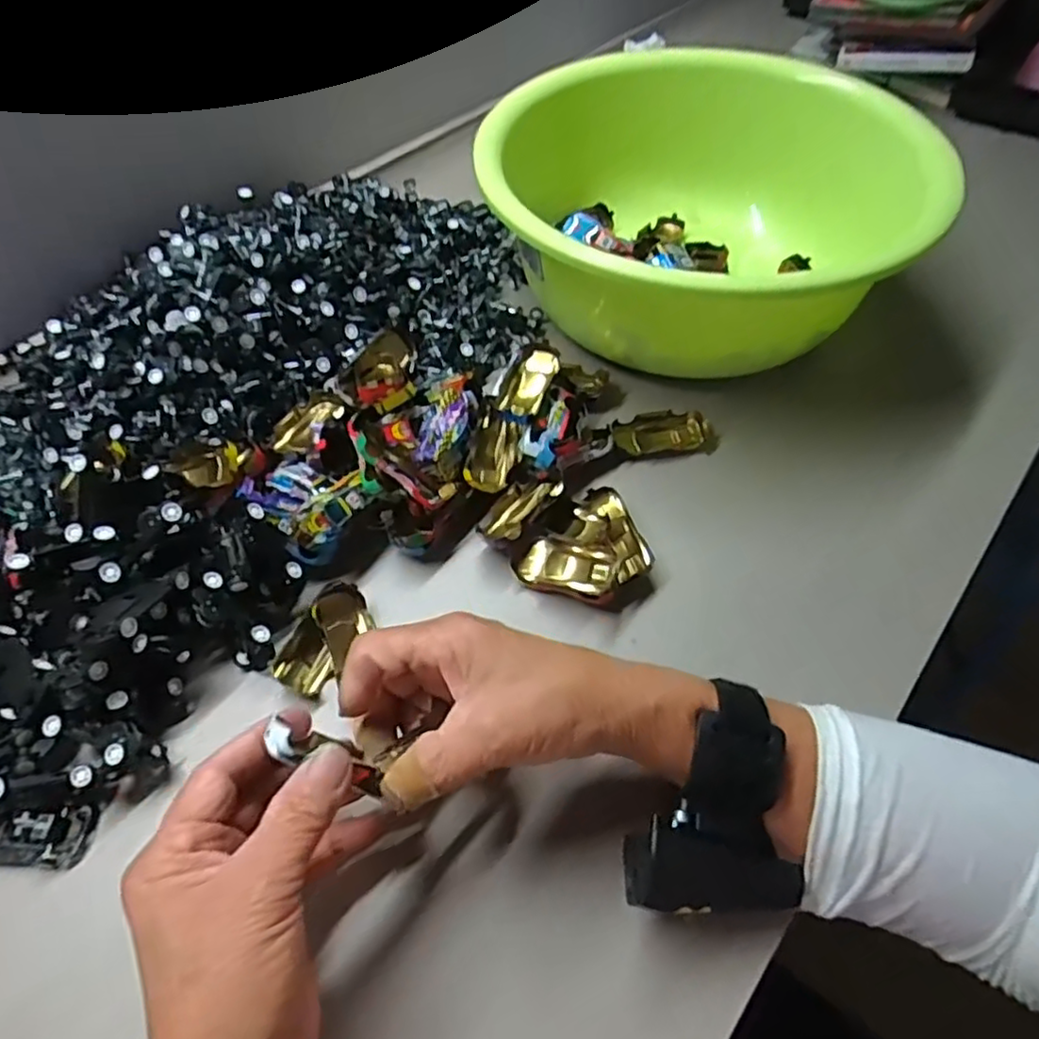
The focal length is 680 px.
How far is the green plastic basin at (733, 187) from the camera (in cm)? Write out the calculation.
Edge pixels: (478, 187), (964, 187)
Real size ≈ 36.8 cm
Size in the image = 964 - 478 = 486 px
Depth = focal length · real size / size in the image = 680 · 36.8 / 486 = 51.5 cm
